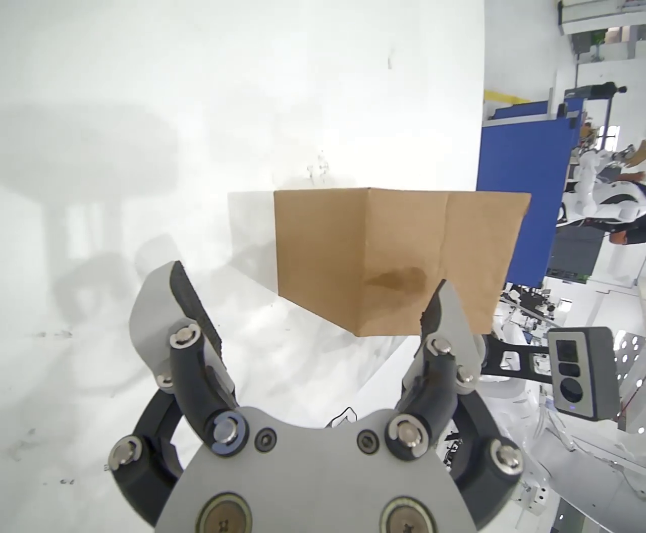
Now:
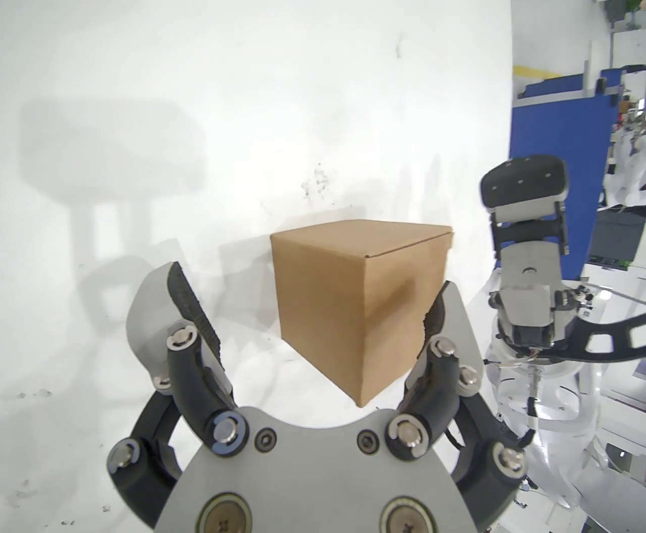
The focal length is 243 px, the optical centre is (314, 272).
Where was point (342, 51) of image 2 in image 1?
[345, 57]
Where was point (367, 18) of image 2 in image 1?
[366, 32]
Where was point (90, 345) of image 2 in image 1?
[113, 290]
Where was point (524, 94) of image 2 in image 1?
[494, 116]
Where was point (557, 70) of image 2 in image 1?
[525, 96]
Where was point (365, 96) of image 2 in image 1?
[362, 98]
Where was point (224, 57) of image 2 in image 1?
[252, 48]
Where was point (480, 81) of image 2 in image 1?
[456, 97]
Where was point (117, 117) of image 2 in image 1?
[161, 84]
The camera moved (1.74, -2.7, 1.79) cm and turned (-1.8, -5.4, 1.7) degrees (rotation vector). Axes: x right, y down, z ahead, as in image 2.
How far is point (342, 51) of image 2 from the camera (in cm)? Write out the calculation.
In image 1: (345, 57)
Lens distortion: too large to triangulate
Depth ≈ 15.5 cm
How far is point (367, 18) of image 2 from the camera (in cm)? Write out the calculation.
In image 1: (366, 32)
Lens distortion: too large to triangulate
Depth ≈ 16.0 cm
